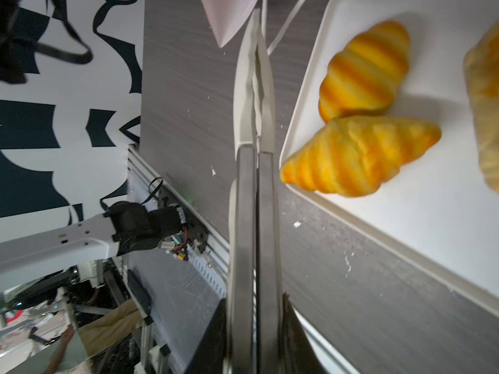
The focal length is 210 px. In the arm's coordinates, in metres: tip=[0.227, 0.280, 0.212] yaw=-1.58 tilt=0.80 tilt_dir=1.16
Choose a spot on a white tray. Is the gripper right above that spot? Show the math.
White tray: at (480, 239)
Where the gripper would land: (371, 212)
Gap right in the picture ≈ 0.085 m
Gap up in the picture ≈ -0.006 m
Picture right, in the arm's axes = (cos(yaw), sin(yaw)) = (cos(-1.58), sin(-1.58)) = (-0.009, -1.000)
Picture up, in the arm's axes = (-sin(yaw), cos(yaw)) = (1.000, -0.009)
Move = gap right * picture right + gap up * picture up = 0.085 * (-0.009, -1.000) + (-0.006) * (1.000, -0.009) = (-0.007, -0.085) m
Target = tip + move = (0.227, 0.280) + (-0.007, -0.085) = (0.220, 0.195) m
Length of the move = sqrt((-0.007)^2 + (-0.085)^2) = 0.085 m
Lined up (within 0.02 m)? 0.085 >= 0.02, so no
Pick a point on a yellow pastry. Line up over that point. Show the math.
Yellow pastry: at (353, 155)
Where the gripper would land: (371, 212)
Gap right in the picture ≈ -0.004 m
Gap up in the picture ≈ 0.061 m
Picture right, in the arm's axes = (cos(yaw), sin(yaw)) = (cos(-1.58), sin(-1.58)) = (-0.009, -1.000)
Picture up, in the arm's axes = (-sin(yaw), cos(yaw)) = (1.000, -0.009)
Move = gap right * picture right + gap up * picture up = -0.004 * (-0.009, -1.000) + 0.061 * (1.000, -0.009) = (0.061, 0.003) m
Target = tip + move = (0.227, 0.280) + (0.061, 0.003) = (0.288, 0.283) m
Length of the move = sqrt(0.061^2 + 0.003^2) = 0.061 m
Lined up before moving (within 0.02 m)? 0.061 >= 0.02, so no
